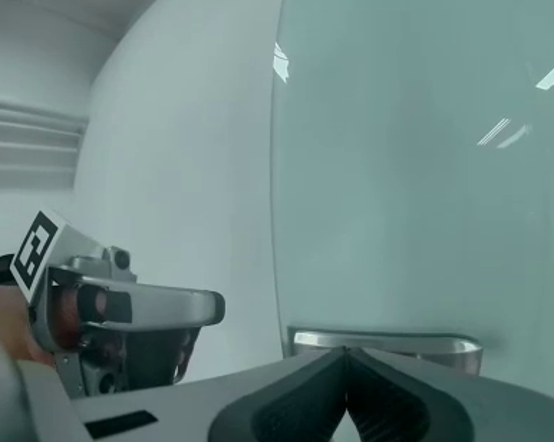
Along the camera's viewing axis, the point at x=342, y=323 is 169 millimeters out.
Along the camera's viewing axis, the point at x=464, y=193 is 126 millimeters out.
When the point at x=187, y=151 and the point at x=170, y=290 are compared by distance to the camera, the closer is the point at x=170, y=290.
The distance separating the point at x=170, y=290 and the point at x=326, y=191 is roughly 139 millimeters.
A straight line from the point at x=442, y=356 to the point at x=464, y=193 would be 134 millimeters long.
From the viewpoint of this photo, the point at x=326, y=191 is 181 millimeters away.
